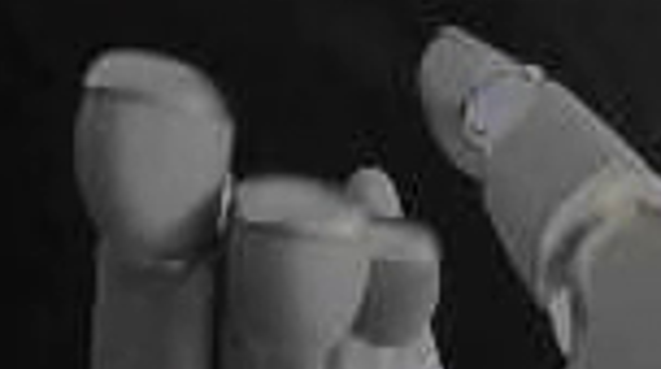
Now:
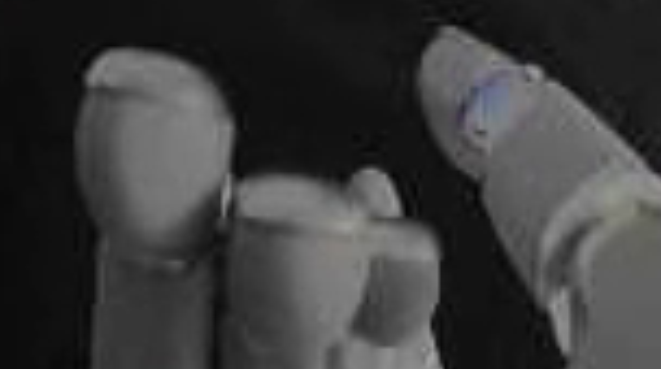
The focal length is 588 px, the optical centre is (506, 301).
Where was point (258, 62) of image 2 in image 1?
[259, 53]
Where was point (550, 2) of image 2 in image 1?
out of view
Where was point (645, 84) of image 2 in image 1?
[645, 78]
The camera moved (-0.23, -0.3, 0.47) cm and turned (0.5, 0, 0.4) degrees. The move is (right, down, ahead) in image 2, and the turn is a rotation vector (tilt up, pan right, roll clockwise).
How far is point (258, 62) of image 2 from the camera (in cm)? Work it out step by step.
In image 1: (259, 53)
Lens distortion: too large to triangulate
Depth by eye ≈ 73.1 cm
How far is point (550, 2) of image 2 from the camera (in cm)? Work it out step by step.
In image 1: out of view, so can't triangulate
Depth by eye ≈ 111.1 cm
